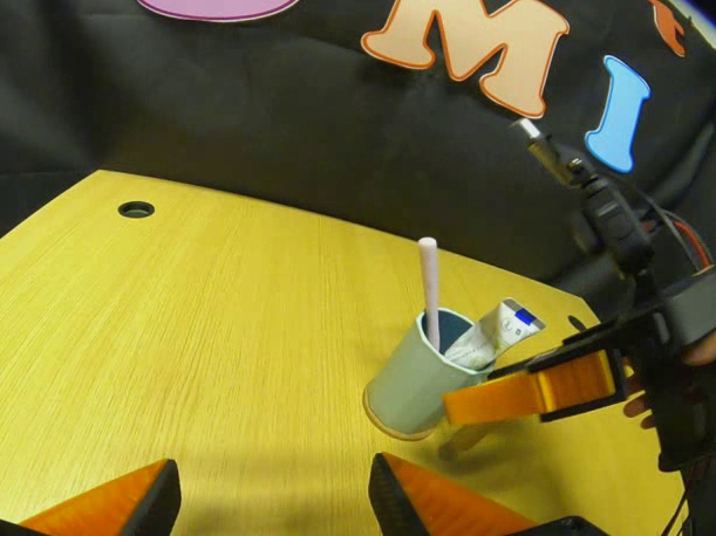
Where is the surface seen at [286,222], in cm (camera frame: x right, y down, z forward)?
(-11.3, -8.4, 59.3)

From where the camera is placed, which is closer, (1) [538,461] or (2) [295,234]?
(1) [538,461]

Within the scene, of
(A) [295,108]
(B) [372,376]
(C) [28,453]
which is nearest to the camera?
(C) [28,453]

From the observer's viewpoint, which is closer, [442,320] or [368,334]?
[442,320]

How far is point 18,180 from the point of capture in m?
0.43

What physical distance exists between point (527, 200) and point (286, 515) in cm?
68.7

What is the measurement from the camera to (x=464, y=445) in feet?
0.99

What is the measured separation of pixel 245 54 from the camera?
0.45 metres

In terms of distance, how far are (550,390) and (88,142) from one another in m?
0.71

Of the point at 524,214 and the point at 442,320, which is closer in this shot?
the point at 442,320

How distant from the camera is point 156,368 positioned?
0.28 metres

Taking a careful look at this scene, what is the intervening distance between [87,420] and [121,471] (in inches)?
2.20

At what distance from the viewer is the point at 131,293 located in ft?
1.13

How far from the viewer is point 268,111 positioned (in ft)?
1.70

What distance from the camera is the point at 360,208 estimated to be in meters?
0.64

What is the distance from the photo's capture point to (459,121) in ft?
1.84

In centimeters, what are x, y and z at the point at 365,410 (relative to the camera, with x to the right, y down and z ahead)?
(1.1, 15.2, 33.4)

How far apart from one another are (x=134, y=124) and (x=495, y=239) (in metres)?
0.69

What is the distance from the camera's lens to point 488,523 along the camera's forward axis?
0.09 metres

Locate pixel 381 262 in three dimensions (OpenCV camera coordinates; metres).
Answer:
(0.038, -0.010, 0.594)

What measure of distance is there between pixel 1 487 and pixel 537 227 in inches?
34.59

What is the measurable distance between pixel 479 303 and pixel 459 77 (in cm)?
41.6

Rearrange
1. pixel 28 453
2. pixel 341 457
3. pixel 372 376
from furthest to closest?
pixel 372 376, pixel 341 457, pixel 28 453
